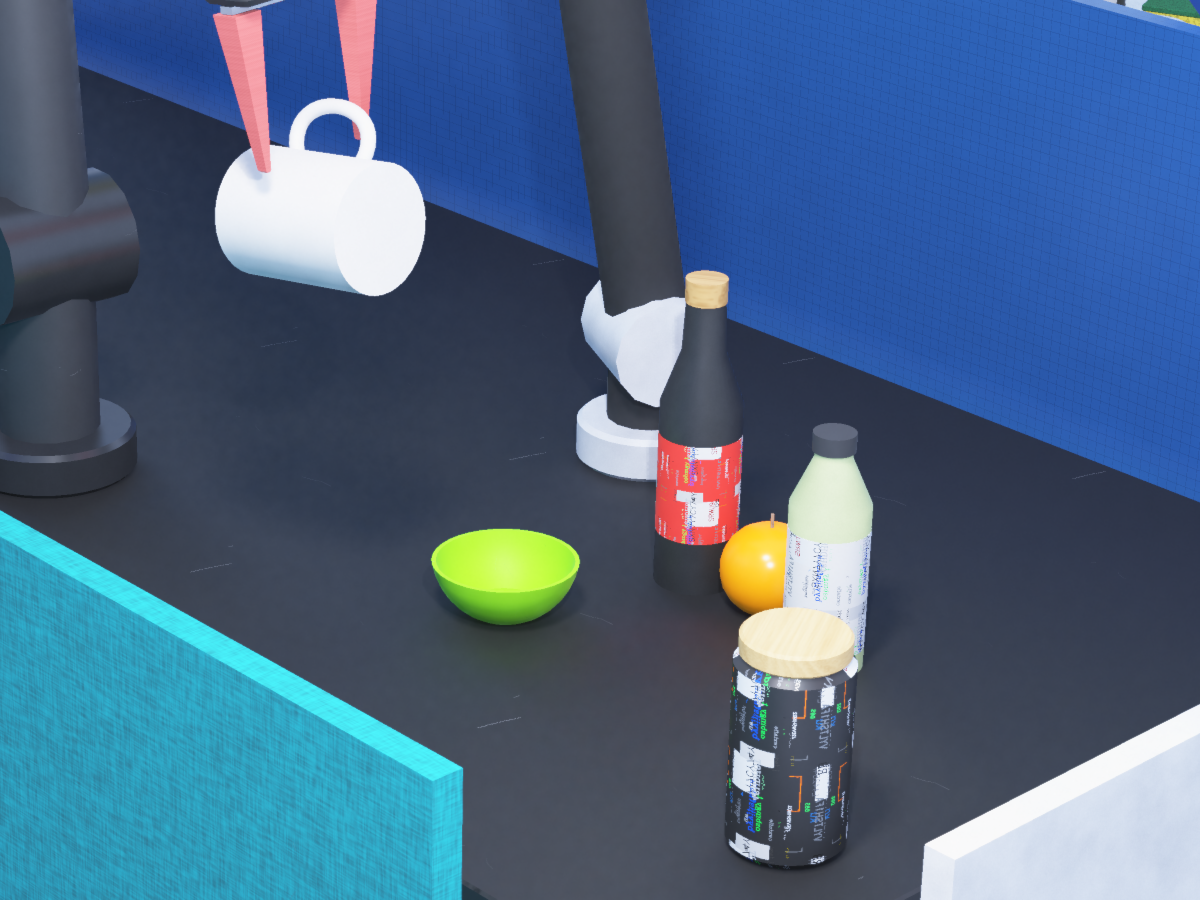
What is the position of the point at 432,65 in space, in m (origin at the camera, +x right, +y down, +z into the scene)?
(-0.160, -0.366, 3.121)

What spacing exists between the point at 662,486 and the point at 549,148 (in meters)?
0.772

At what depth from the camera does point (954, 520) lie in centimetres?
247.3

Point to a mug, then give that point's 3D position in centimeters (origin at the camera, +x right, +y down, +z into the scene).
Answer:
(322,212), at (-17.8, -15.2, 210.1)

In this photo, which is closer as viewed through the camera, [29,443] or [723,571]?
[723,571]

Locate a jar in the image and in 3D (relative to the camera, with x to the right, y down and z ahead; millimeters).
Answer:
(791,738), at (114, 172, 1954)

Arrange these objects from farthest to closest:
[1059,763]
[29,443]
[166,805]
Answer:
[29,443], [1059,763], [166,805]

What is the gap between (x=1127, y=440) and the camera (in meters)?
2.611

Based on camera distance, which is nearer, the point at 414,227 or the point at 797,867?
the point at 797,867

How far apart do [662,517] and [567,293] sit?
0.594 meters

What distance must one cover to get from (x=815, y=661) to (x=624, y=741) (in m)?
0.240

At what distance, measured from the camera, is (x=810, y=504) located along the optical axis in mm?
2184

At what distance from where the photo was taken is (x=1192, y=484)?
8.446 feet

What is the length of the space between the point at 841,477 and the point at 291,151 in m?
0.424

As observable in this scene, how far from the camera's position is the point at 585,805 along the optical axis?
206.2 cm

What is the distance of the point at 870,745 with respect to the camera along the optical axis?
2.145 meters

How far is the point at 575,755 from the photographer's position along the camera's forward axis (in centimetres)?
212.1

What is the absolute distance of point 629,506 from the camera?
2480 mm

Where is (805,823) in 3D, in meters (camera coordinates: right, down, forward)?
(0.124, 0.226, 1.979)
